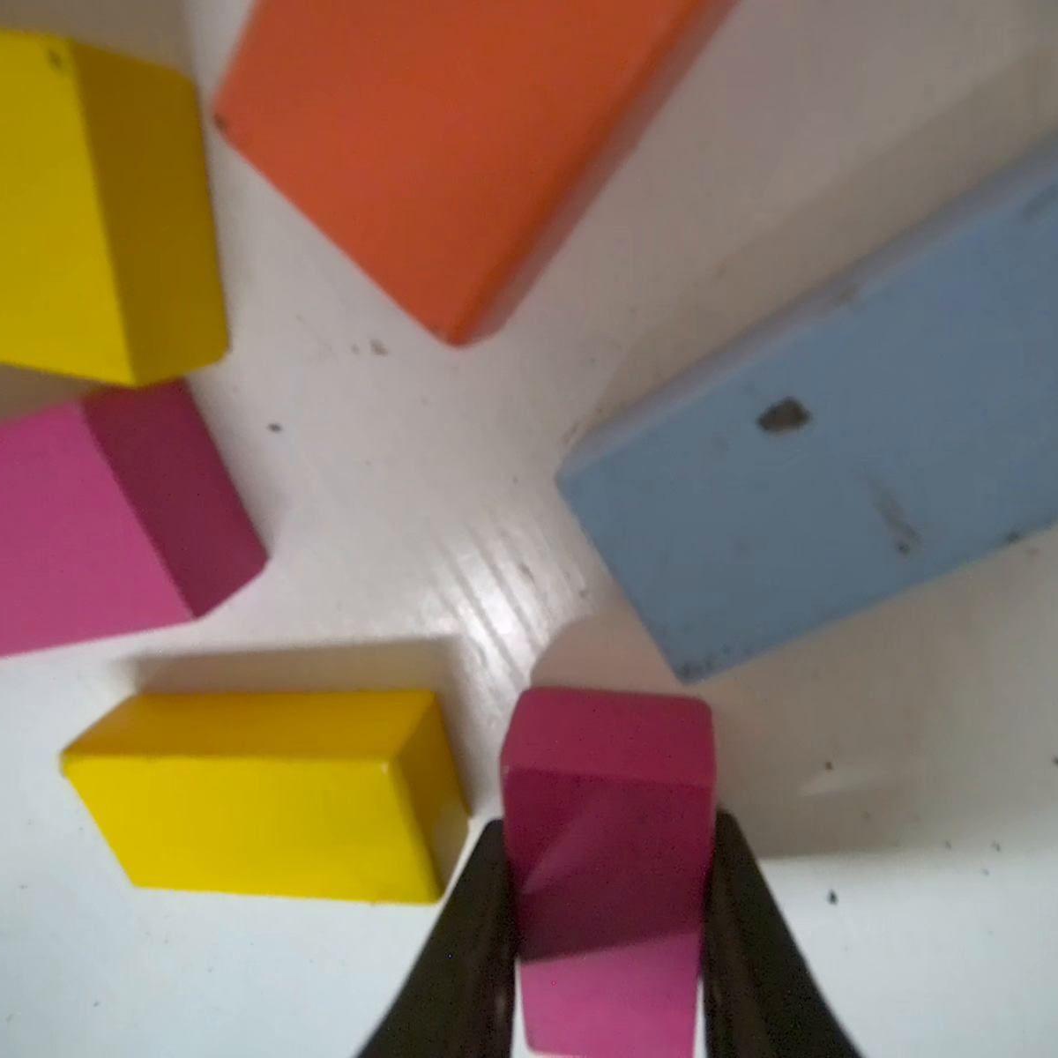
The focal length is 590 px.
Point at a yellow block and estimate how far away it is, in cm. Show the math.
Location: (271, 795)
Endpoints: (84, 802), (461, 796)
Apparent size = sqrt((461 - 84)**2 + (802 - 796)**2) = 377 px
True size ~ 6.0 cm
Depth = focal length * true size / apparent size = 590 * 6.0 / 377 = 9.4 cm
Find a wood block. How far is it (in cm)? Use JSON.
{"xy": [1040, 354], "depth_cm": 5.4}
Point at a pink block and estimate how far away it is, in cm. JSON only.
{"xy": [59, 526], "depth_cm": 7.5}
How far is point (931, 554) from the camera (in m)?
0.062
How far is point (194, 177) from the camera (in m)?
0.067
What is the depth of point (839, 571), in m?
0.064
